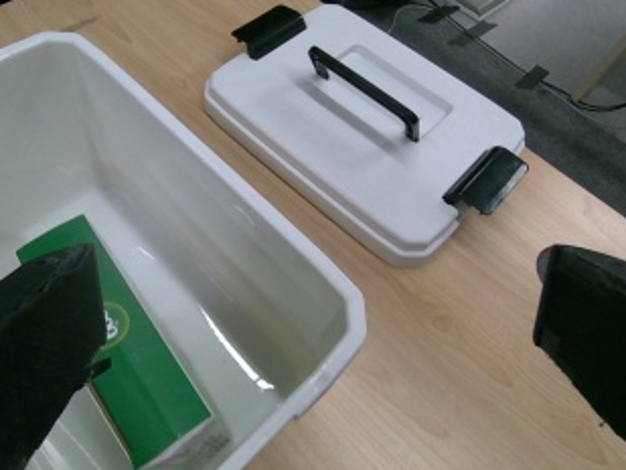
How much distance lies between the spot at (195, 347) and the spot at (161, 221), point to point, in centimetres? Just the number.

9.0

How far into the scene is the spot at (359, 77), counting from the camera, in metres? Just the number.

0.333

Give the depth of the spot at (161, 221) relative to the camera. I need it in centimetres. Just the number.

30.4

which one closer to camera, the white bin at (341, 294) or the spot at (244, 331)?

white bin at (341, 294)

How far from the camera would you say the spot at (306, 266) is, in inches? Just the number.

7.5

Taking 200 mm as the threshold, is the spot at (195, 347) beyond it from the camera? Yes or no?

Yes

